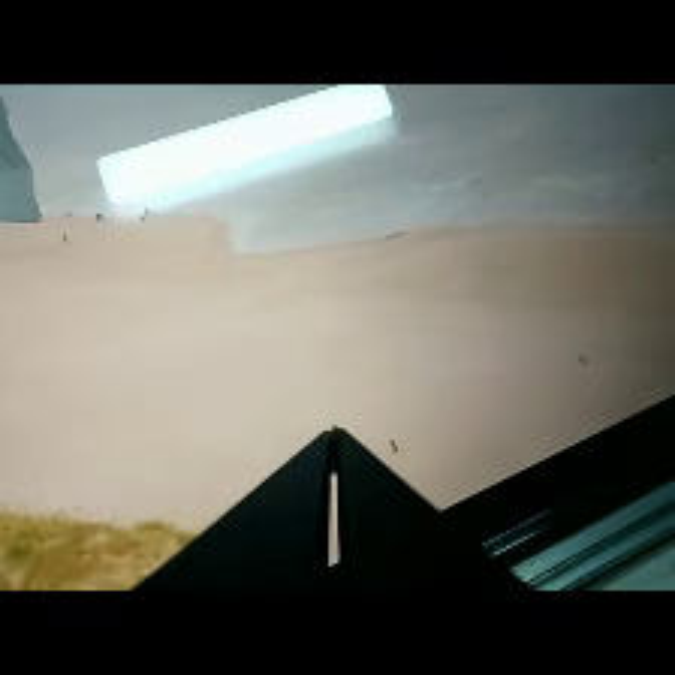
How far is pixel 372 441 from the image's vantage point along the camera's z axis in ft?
1.72

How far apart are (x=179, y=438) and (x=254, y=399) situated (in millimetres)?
58

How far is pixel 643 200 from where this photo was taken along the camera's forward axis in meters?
0.60

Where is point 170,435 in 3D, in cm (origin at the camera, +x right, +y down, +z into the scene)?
(-9.8, 5.9, 49.4)

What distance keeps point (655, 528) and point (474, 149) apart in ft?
1.08

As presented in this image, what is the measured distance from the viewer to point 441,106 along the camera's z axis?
1.868ft

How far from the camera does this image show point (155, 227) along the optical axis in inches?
20.12

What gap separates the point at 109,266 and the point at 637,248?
0.42 meters

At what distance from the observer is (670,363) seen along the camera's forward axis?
584 millimetres

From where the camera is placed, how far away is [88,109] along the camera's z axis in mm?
512

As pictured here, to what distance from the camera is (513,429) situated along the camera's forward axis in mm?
550

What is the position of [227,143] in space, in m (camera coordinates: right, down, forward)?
(-0.064, -0.151, 0.529)

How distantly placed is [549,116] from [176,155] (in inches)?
11.93

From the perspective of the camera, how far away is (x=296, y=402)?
1.694 feet

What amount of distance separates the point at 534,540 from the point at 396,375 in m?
0.16

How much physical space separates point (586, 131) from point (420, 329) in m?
0.22

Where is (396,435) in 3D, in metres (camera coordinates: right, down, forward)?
(0.060, 0.063, 0.529)

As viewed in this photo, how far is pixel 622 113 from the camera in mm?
603
